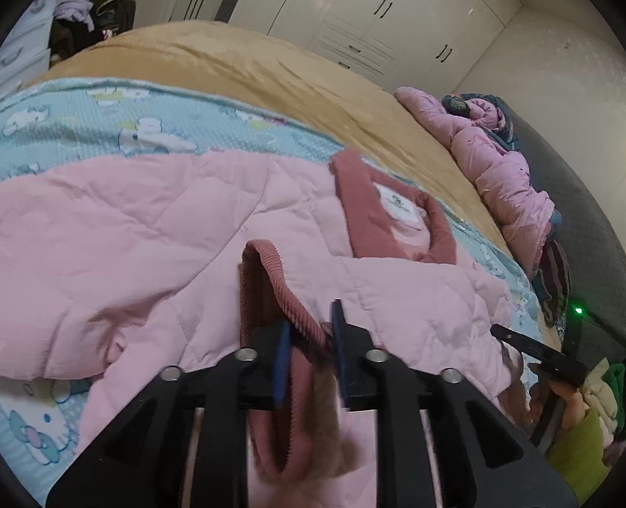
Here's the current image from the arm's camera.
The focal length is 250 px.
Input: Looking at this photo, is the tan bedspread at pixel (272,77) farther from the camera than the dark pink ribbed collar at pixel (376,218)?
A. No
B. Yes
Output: B.
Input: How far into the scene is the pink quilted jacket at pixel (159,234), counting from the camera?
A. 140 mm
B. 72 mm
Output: A.
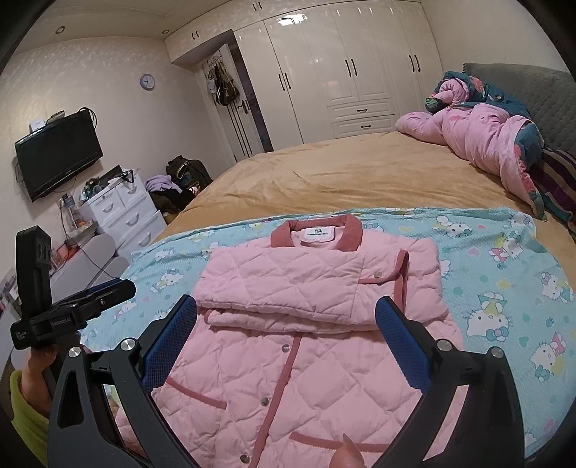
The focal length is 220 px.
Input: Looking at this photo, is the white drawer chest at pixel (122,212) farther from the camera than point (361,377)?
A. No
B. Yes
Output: B.
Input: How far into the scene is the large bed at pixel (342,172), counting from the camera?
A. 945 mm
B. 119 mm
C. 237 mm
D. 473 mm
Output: A.
